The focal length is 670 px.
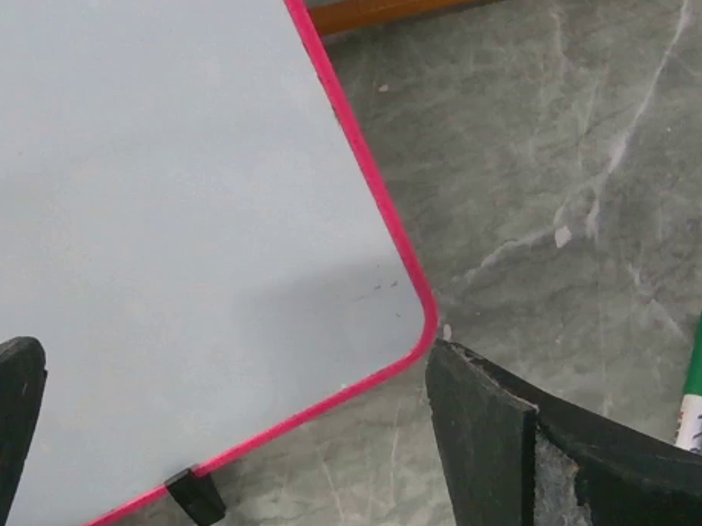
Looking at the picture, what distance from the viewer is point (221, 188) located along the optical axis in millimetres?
239

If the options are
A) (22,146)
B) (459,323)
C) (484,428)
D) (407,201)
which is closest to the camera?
(484,428)

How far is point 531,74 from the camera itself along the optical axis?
0.387 metres

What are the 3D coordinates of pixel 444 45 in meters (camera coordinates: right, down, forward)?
(0.053, -0.128, 0.404)

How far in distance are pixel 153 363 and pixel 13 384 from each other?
0.135m

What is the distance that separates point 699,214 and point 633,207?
0.094 feet

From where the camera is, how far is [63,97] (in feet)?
0.692

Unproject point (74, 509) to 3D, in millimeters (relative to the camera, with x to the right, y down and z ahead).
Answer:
(-120, 107, 270)

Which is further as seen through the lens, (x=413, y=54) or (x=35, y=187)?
(x=413, y=54)

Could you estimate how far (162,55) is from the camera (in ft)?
0.709

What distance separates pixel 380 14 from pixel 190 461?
0.276 m

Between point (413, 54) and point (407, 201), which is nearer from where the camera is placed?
point (407, 201)

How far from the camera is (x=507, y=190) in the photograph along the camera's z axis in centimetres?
35.9

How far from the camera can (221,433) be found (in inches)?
11.01

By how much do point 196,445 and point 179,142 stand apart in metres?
0.131

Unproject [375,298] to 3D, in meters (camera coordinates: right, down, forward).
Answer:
(0.009, 0.015, 0.276)

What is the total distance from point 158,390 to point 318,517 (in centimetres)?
9.9

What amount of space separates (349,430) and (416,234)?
10.7cm

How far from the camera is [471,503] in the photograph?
0.399 feet

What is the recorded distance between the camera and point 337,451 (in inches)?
12.33

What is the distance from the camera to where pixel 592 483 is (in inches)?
3.12

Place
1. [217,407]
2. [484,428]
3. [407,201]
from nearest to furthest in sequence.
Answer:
[484,428] → [217,407] → [407,201]

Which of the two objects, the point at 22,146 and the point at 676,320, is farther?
the point at 676,320
